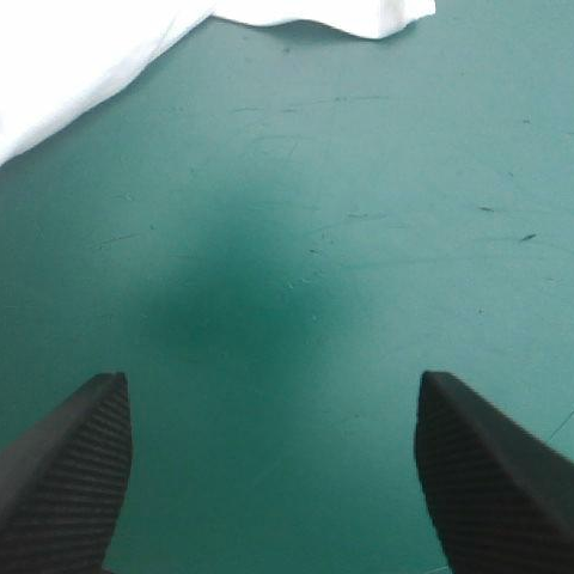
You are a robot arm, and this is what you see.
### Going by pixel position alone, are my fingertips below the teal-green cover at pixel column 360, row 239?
yes

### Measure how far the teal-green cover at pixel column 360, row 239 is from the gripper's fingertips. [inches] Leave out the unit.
4.3

